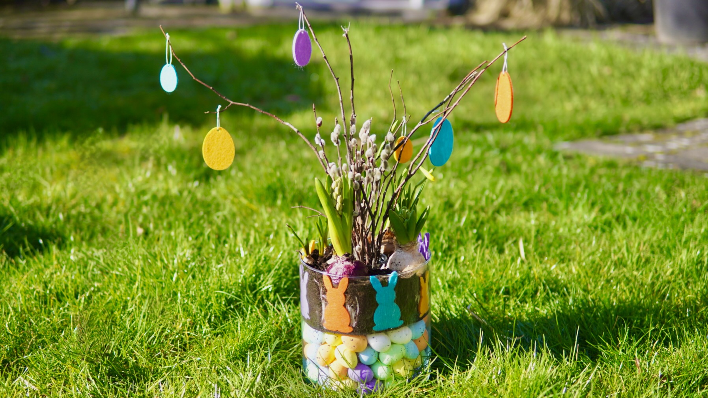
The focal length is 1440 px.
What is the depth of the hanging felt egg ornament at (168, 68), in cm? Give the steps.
Edge pixels: (165, 34), (175, 88)
True size ≈ 6.8 cm
Size in the image = sqrt((175 - 165)^2 + (88 - 34)^2) = 55 px
Distance = focal length * true size / size in the image = 1440 * 6.8 / 55 = 178.0 cm
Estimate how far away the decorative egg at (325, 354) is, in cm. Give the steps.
Edge pixels: (324, 343), (324, 366)
True size ≈ 2.9 cm
Size in the image = 366 - 343 = 23 px
Distance = focal length * true size / size in the image = 1440 * 2.9 / 23 = 181.6 cm
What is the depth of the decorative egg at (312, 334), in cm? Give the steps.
Edge pixels: (302, 329), (323, 341)
True size ≈ 3.1 cm
Size in the image = sqrt((323 - 302)^2 + (341 - 329)^2) = 24 px
Distance = focal length * true size / size in the image = 1440 * 3.1 / 24 = 186.0 cm
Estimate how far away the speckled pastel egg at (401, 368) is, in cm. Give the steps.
Edge pixels: (391, 367), (413, 367)
True size ≈ 2.7 cm
Size in the image = 413 - 391 = 22 px
Distance = focal length * true size / size in the image = 1440 * 2.7 / 22 = 176.7 cm
